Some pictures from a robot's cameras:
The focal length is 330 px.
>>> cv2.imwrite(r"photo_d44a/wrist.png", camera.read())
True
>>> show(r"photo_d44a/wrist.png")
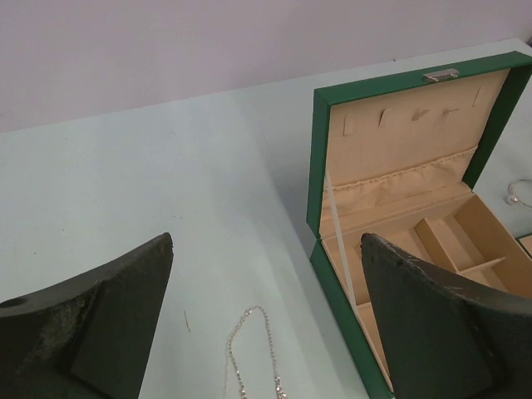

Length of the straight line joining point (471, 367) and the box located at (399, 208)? 352 millimetres
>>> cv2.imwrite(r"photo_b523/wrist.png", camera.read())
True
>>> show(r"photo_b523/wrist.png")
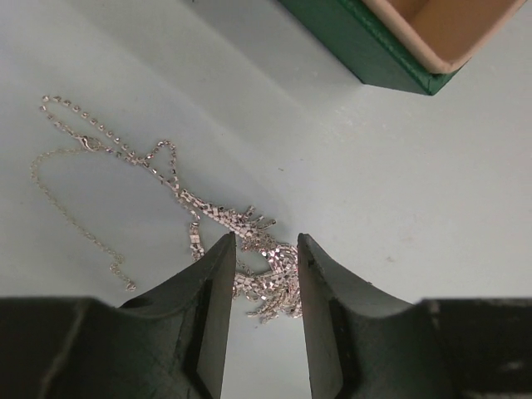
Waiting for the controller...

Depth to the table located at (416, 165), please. 153 millimetres
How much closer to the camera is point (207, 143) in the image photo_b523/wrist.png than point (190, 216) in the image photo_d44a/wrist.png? 306 millimetres
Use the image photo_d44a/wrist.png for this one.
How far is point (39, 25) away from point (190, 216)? 309 millimetres
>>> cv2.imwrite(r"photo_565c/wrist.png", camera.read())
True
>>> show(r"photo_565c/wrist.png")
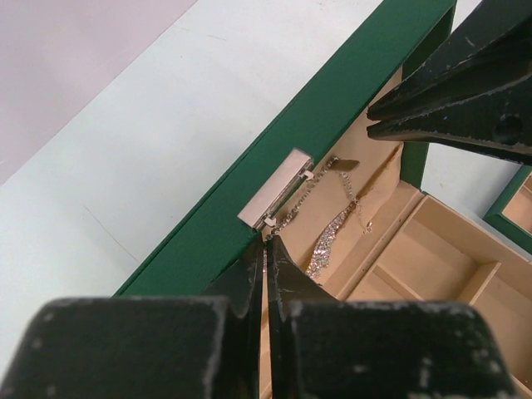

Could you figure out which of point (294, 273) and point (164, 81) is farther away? point (164, 81)
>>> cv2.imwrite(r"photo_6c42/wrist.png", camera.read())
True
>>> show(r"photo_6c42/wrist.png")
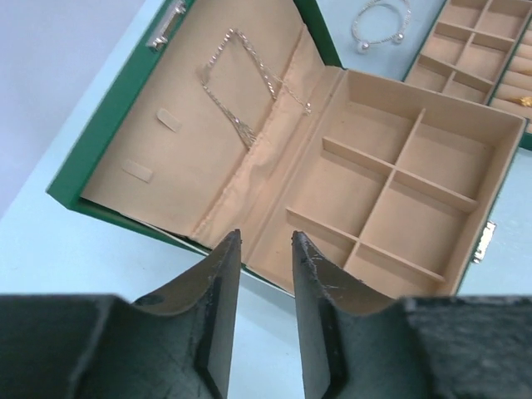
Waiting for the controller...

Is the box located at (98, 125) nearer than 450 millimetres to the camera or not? yes
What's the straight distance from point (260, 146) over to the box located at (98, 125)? 135 millimetres
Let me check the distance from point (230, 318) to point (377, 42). 393 millimetres
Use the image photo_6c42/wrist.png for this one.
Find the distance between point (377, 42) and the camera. 390 millimetres
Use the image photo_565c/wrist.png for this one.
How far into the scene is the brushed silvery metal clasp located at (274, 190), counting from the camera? 116 millimetres
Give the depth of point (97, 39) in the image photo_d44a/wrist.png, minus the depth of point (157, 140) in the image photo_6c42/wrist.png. 229 millimetres
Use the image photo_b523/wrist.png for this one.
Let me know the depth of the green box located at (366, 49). 95 millimetres
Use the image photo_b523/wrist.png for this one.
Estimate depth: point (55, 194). 153 millimetres
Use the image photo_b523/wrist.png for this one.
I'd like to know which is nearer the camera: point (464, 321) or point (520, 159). point (464, 321)
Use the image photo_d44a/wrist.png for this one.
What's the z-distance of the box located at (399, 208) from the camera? 400 millimetres
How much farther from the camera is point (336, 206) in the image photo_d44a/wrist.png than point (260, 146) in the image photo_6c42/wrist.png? 104 millimetres
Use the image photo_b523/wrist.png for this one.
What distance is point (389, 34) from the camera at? 80 millimetres
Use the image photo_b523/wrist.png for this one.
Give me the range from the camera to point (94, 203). 156 millimetres
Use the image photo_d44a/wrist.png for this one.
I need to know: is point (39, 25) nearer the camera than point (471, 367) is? no
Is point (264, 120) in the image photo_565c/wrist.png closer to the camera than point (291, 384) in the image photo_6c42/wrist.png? no
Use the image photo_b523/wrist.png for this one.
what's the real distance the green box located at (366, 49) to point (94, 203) 136 millimetres
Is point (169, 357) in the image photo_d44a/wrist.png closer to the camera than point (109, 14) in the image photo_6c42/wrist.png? yes
